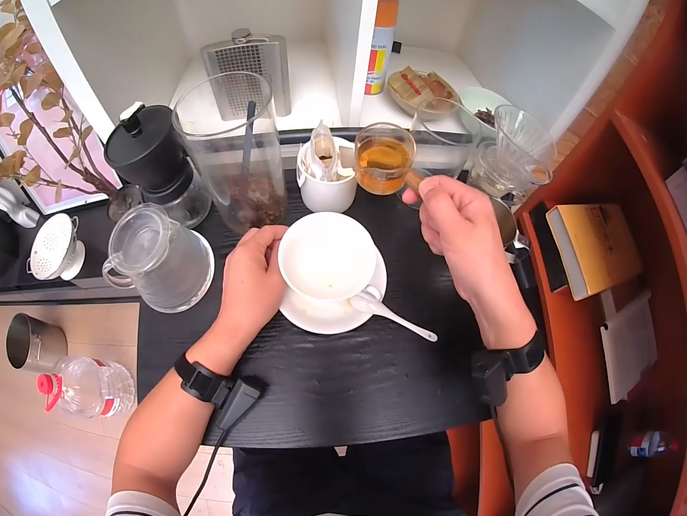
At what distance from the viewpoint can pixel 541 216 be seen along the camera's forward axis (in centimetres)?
51.9

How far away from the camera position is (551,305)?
47.7cm

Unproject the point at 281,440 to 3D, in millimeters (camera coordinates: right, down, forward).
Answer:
(-72, 216, 305)

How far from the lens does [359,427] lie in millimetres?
320

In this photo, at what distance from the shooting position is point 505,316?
0.801ft

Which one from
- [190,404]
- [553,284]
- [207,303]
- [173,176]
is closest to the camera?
[190,404]

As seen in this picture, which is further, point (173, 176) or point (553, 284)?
point (553, 284)

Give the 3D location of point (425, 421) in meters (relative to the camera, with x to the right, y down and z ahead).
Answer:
(0.106, 0.203, 0.329)

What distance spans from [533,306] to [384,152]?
1.665 feet

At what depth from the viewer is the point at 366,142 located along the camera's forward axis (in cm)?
30.1

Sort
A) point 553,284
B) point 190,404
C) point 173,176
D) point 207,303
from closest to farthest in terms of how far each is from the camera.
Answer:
1. point 190,404
2. point 173,176
3. point 207,303
4. point 553,284

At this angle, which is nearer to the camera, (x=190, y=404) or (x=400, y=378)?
(x=190, y=404)

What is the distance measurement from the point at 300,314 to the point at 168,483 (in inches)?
10.54

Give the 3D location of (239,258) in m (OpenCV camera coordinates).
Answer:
(-0.114, -0.001, 0.319)

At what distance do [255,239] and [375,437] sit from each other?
0.274 m

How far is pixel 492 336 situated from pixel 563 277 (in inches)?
13.53

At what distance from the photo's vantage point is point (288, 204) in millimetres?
428

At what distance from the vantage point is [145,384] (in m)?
0.316

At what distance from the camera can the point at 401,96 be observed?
444 millimetres

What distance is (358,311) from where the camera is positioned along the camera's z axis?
36.3 centimetres

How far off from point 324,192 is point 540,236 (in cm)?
45.6

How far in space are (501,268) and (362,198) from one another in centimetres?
24.8

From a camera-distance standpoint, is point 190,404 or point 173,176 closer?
point 190,404
